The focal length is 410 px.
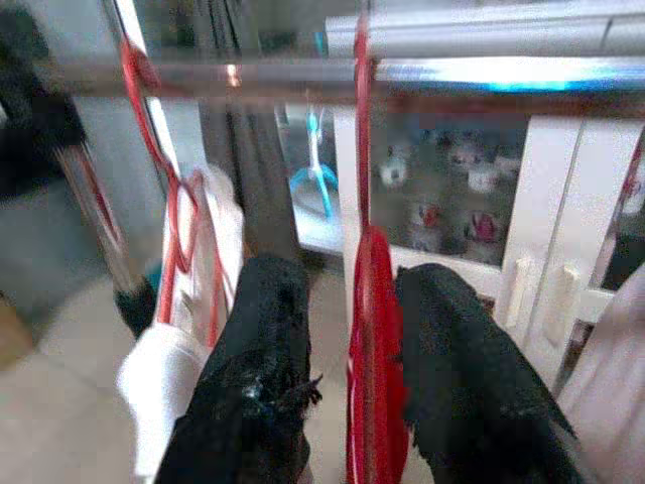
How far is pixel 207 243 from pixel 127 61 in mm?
145

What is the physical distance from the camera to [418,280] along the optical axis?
90 millimetres

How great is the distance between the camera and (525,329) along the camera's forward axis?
0.67 meters

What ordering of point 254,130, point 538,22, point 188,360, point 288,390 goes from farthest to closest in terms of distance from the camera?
point 254,130 > point 538,22 > point 188,360 > point 288,390

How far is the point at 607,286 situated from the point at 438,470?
688 mm

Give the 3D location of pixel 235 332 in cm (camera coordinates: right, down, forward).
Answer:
(-1.5, 1.6, 7.0)

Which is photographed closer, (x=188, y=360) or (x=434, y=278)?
(x=434, y=278)

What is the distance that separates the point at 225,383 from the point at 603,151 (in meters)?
0.62

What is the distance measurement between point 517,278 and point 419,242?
250 millimetres

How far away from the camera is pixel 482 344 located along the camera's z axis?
67 millimetres

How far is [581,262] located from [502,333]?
644 millimetres

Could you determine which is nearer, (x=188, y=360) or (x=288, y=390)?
(x=288, y=390)

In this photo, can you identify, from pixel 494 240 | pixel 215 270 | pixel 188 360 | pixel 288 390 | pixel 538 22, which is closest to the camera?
pixel 288 390

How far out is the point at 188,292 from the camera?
0.860 ft

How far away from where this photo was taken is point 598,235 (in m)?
0.58

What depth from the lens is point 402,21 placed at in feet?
1.85

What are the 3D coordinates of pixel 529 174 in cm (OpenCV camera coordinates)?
(30.3, -9.1, 59.6)

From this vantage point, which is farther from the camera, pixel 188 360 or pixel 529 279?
pixel 529 279

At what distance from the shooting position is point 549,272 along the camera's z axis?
625 mm

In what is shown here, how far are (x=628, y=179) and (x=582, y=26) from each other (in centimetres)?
21.3

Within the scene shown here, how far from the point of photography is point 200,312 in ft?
0.88

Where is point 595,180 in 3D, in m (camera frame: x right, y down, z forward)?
(0.373, -0.077, 0.557)

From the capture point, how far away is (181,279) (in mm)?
254
